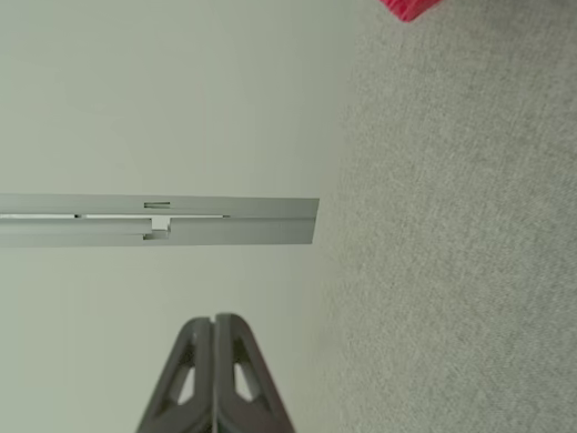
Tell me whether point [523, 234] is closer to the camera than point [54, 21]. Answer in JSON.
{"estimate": true}
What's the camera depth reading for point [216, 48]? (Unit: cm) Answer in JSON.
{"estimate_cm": 66.6}
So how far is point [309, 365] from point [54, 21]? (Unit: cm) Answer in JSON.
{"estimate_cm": 47.9}
